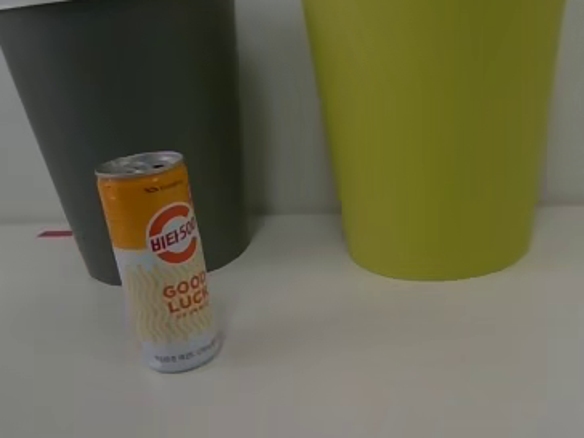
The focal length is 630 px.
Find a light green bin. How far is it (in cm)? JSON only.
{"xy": [437, 108], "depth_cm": 43.3}
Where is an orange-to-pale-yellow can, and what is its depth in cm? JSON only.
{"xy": [164, 259], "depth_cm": 37.3}
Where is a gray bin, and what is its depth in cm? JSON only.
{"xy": [130, 124], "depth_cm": 48.5}
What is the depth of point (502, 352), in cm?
39.8
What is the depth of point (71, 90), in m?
0.468
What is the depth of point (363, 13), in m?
0.413
